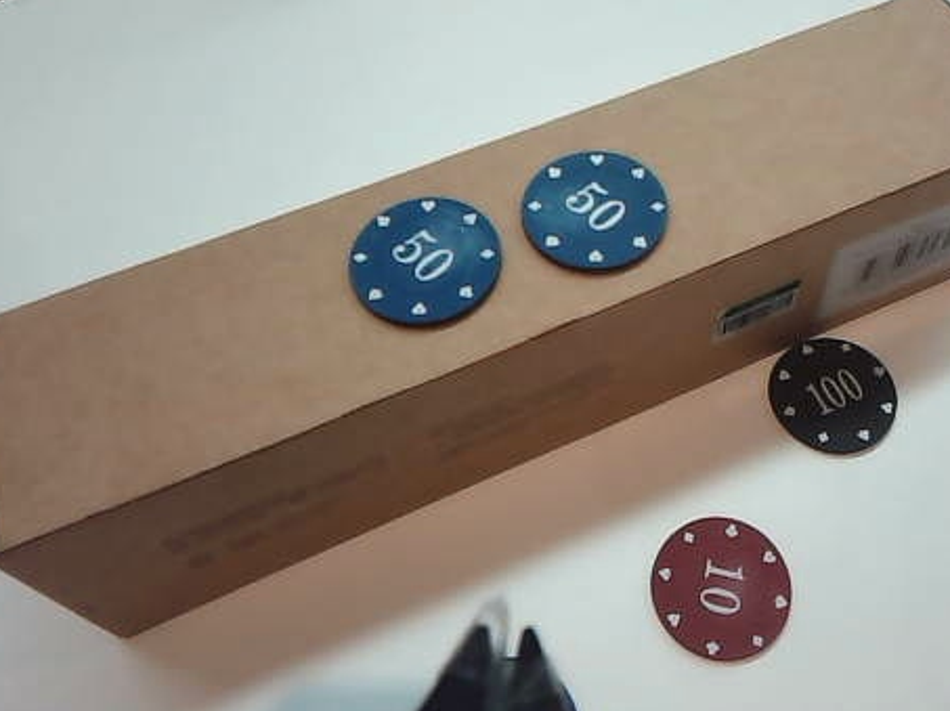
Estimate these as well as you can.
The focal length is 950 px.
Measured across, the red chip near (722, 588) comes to 3.9 centimeters.
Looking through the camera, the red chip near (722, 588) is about 26.3 centimeters away.
